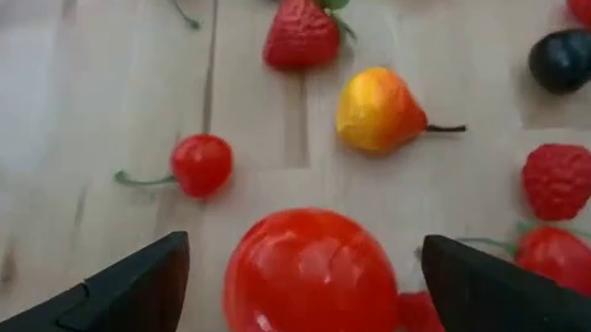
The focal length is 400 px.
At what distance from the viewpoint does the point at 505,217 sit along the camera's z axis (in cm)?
15.3

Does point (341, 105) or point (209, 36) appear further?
point (209, 36)

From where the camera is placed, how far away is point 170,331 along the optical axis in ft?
0.294

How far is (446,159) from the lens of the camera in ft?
0.536

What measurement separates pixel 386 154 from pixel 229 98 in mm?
73

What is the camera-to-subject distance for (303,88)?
0.180 m

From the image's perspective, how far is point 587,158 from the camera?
14.2 centimetres

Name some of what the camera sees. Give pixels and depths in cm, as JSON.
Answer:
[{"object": "small cherry", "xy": [202, 163], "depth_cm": 15.0}, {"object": "round glossy red fruit", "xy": [312, 294], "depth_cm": 10.7}, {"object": "strawberry", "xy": [302, 35], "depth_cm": 16.4}]

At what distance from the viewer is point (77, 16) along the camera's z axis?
205 millimetres

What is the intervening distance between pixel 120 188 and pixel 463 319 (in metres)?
0.139

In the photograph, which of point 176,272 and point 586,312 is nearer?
point 586,312

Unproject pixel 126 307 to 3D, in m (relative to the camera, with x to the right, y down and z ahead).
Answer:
(-0.030, 0.025, 0.068)

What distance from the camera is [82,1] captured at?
0.209m

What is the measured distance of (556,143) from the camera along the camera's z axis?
14.8 cm

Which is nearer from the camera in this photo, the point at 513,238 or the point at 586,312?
the point at 586,312

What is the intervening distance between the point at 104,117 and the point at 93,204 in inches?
1.65

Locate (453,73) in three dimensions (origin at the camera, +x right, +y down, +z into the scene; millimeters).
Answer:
(68, -40, 178)

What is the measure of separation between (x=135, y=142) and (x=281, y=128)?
65 millimetres
